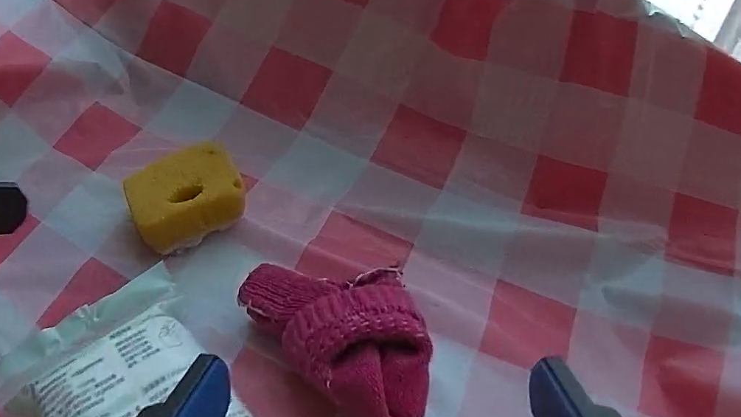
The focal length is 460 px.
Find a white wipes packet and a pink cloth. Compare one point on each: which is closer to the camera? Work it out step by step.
White wipes packet: pixel (72, 384), depth ≈ 14.2 cm
Pink cloth: pixel (359, 341), depth ≈ 19.0 cm
Comparison: 14.2 < 19.0
Closer: white wipes packet
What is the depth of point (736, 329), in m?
0.227
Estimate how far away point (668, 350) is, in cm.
24.5
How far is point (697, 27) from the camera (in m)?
0.310
